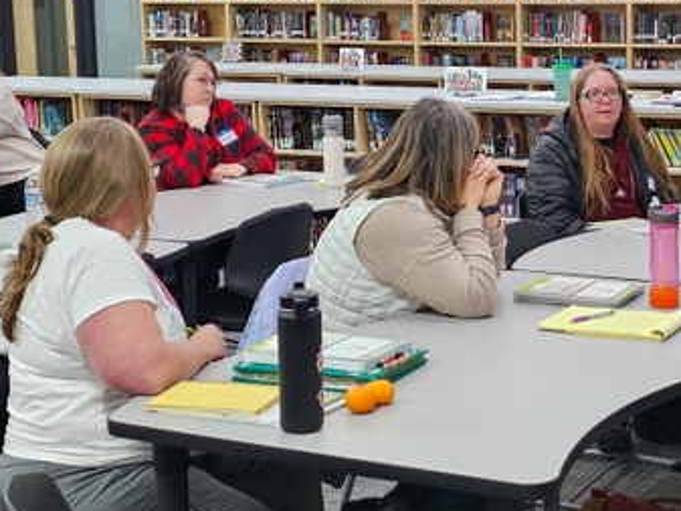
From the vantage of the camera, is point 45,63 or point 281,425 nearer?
point 281,425

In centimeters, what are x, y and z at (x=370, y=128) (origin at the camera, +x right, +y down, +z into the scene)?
(15, -63, 683)

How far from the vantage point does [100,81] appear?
305 inches

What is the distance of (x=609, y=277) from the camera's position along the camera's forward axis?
10.7ft

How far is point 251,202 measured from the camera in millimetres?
4606

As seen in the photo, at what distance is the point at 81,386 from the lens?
2.46 meters

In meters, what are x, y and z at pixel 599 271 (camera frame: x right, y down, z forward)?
(0.63, 0.04, 3.35)

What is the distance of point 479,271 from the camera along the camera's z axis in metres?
2.89

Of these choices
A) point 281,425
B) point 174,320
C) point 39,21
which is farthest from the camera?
point 39,21

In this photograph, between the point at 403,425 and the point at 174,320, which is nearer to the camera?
the point at 403,425

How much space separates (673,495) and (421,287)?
4.15ft

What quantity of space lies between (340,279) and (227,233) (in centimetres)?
125

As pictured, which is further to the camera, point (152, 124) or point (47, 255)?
point (152, 124)

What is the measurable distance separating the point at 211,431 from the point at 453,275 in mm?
788

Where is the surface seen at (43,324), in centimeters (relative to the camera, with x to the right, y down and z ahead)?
(-51, 12, 244)

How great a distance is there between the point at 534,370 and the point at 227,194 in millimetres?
2463

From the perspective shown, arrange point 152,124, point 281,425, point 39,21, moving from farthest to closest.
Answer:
point 39,21, point 152,124, point 281,425

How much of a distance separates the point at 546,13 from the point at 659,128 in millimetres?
4596

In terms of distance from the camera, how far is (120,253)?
2434 mm

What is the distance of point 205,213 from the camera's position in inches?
174

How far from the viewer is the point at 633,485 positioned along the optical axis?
3787 millimetres

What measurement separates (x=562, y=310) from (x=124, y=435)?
1.06m

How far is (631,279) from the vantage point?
323cm
